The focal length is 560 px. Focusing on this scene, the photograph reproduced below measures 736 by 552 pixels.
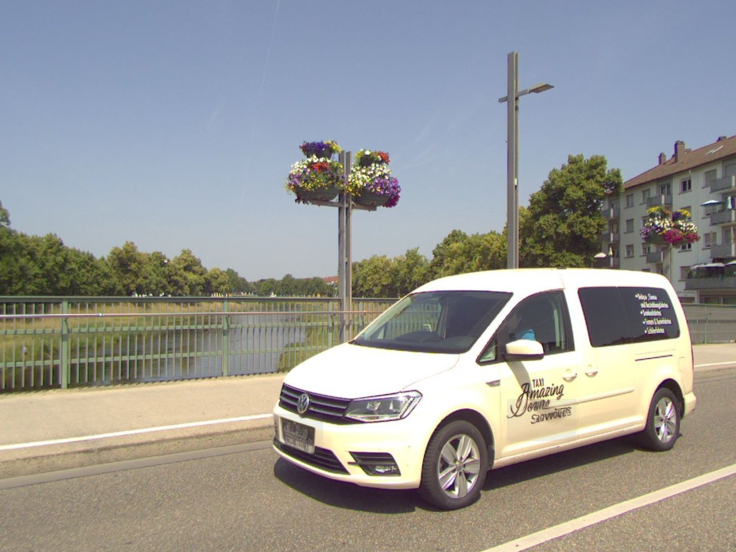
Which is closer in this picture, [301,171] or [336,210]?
[301,171]

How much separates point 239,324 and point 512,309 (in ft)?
15.2

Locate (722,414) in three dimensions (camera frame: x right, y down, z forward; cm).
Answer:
(453, 172, 761)

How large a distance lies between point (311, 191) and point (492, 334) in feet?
19.9

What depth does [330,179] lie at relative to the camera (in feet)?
33.3

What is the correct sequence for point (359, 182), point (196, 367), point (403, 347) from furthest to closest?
1. point (359, 182)
2. point (196, 367)
3. point (403, 347)

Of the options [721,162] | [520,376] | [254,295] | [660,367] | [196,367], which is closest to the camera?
[520,376]

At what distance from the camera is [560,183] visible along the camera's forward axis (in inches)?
2554

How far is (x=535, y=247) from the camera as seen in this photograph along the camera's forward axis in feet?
212

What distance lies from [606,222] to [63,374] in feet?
243

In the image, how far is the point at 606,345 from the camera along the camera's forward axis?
213 inches

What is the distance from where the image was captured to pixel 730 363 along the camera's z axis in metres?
13.5

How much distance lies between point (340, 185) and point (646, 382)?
609 cm

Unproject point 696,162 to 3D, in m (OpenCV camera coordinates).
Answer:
(31.37, -10.53, 57.15)

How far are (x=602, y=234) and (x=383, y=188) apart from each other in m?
67.3

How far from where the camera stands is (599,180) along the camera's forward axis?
64.2 meters

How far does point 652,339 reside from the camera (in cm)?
601

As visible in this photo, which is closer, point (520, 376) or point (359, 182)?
point (520, 376)

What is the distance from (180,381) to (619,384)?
595cm

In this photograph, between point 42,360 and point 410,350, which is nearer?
point 410,350

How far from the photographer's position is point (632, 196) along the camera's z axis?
67.3 meters

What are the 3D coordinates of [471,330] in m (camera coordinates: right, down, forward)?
(1.17, 0.60, 6.55)

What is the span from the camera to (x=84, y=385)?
7824mm
